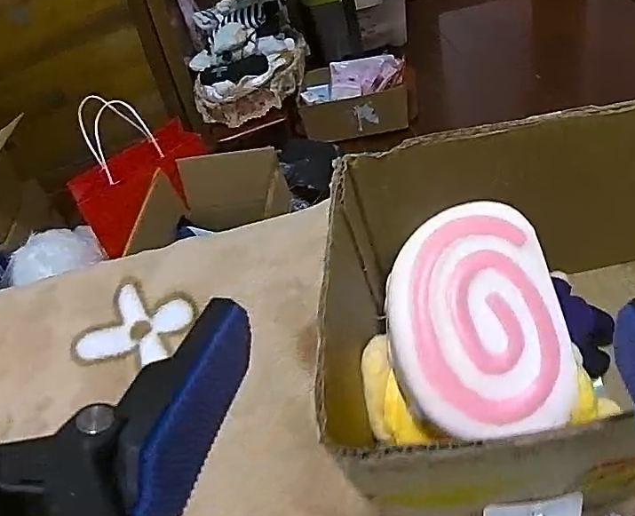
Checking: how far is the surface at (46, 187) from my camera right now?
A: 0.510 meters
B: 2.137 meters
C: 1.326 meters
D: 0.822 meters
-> C
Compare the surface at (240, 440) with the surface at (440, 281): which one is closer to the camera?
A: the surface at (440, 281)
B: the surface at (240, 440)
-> A
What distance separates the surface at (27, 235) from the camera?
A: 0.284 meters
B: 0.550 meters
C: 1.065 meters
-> C
